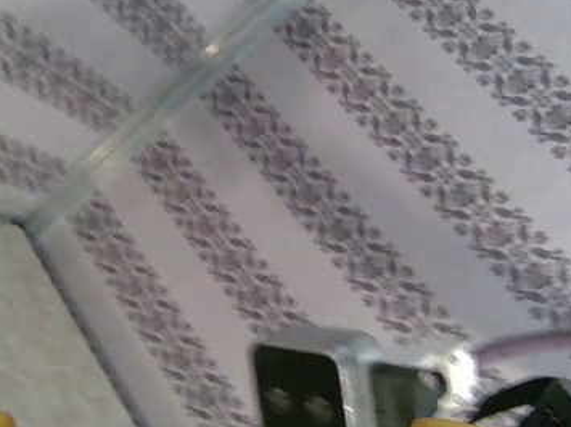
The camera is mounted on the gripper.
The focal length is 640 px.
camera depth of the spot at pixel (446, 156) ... 78 centimetres
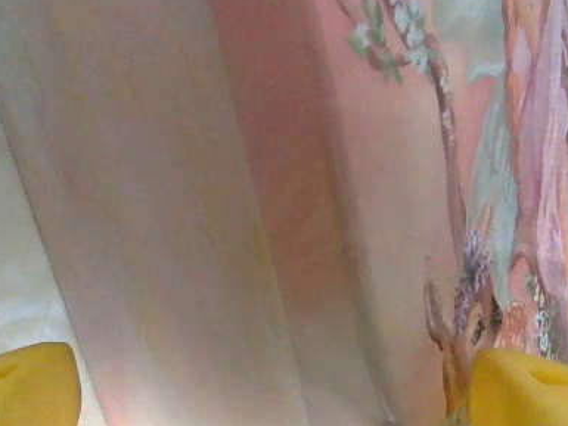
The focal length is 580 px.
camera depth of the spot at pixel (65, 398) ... 9 centimetres
